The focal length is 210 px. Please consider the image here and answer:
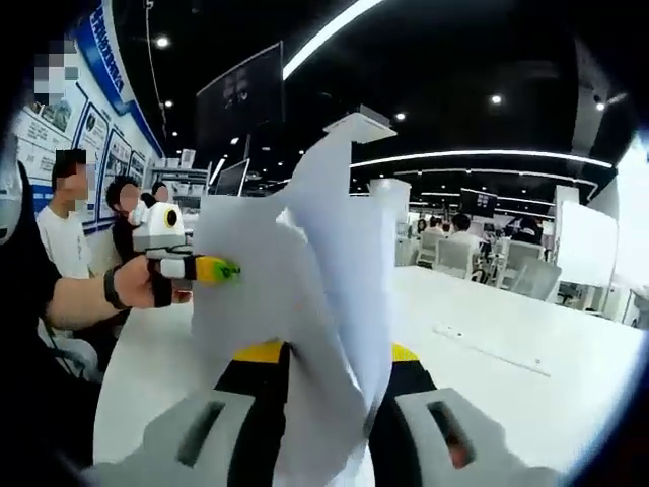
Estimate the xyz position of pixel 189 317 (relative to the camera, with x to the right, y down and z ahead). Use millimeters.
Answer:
(-265, 137, 340)

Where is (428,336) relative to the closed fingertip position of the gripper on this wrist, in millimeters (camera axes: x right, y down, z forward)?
(194, 122, 236)

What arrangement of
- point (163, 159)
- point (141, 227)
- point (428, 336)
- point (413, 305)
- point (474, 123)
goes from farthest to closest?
point (163, 159) > point (474, 123) > point (413, 305) > point (428, 336) > point (141, 227)

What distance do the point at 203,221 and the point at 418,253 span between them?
12.021ft

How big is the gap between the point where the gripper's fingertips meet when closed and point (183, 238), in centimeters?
27.0

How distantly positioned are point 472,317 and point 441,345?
7.96 inches

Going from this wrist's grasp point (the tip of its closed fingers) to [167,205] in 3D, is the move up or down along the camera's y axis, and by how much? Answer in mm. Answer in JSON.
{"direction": "up", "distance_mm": 114}

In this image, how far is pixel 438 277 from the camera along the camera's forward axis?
2.807 ft

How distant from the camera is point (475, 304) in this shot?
527 mm

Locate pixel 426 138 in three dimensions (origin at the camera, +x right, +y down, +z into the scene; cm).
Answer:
(200.7, -214.8, 350.6)

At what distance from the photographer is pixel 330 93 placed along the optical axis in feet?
8.621

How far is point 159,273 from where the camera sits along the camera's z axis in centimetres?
23.6

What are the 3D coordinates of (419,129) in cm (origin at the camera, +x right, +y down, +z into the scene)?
(173.0, -215.9, 322.8)

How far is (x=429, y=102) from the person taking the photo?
7.759 feet

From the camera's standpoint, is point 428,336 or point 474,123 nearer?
point 428,336

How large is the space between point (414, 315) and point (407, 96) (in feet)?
10.412

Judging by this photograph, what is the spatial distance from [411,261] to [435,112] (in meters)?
2.553

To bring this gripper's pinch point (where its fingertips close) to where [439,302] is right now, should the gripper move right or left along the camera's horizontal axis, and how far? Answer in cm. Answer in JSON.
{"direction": "right", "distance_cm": 32.3}

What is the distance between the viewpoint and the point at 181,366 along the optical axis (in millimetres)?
207

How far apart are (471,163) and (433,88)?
9.667 ft

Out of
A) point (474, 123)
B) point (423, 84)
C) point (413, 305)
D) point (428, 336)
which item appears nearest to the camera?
point (428, 336)

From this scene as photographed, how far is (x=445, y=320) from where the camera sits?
43.2 centimetres

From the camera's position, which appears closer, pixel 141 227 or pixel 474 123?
pixel 141 227

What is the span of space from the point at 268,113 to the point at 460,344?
848 mm

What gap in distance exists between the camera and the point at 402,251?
349.1cm

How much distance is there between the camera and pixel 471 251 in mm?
1788

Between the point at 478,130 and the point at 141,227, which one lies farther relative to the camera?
the point at 478,130
